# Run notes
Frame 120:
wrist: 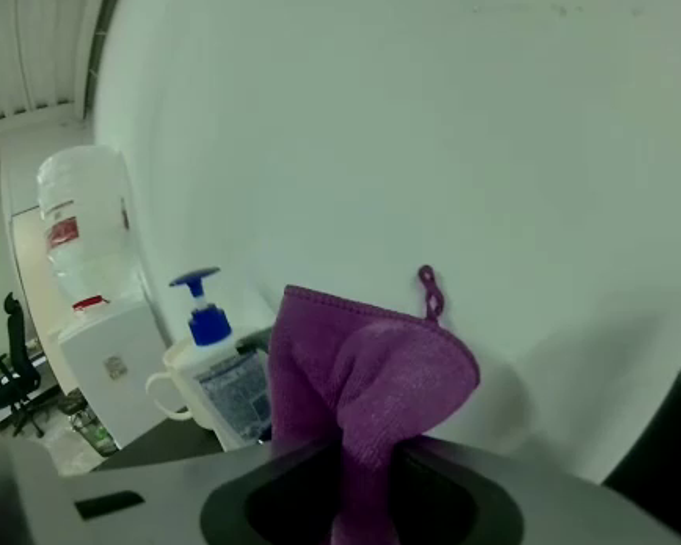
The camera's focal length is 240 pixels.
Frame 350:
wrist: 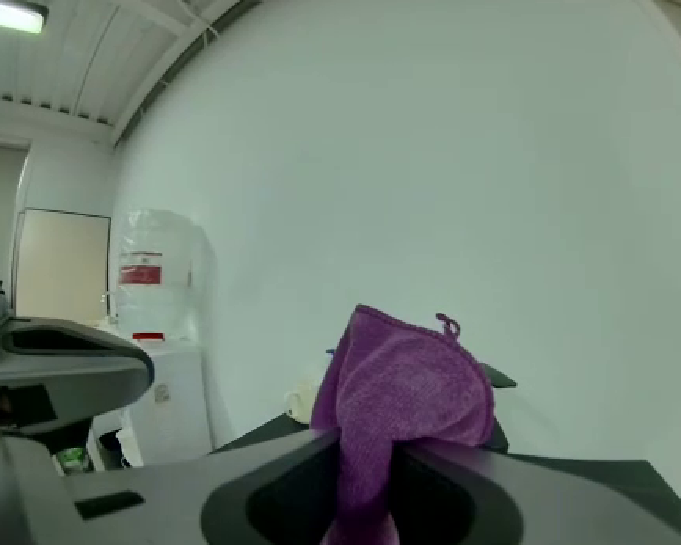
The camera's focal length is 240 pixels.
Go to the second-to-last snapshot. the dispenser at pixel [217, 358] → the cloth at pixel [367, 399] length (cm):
13.6
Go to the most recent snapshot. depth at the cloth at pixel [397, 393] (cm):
8.4
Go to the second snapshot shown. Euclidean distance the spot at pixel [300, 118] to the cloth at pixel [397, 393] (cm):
77.9
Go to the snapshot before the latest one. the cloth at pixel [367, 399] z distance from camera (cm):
8.9
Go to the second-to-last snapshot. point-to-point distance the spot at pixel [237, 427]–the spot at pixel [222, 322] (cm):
9.6
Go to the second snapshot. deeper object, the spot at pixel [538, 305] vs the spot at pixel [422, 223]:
spot at pixel [422, 223]
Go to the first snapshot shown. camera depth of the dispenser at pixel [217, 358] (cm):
16.9
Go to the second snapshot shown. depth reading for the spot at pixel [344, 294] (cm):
53.0
